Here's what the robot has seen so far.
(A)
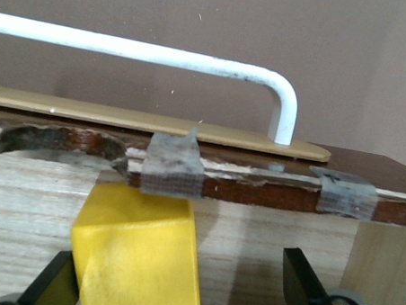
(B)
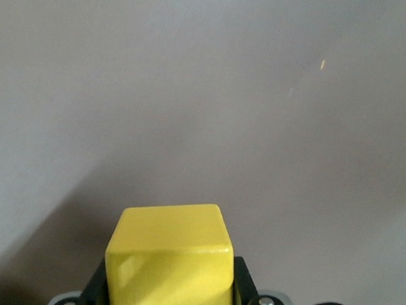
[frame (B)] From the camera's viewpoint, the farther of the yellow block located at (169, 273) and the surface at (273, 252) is the surface at (273, 252).
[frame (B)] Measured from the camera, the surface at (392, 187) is 16.7 inches away.
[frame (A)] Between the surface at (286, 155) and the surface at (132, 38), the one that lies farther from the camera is the surface at (132, 38).
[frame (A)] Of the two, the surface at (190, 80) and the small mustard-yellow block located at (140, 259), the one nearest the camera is the small mustard-yellow block located at (140, 259).
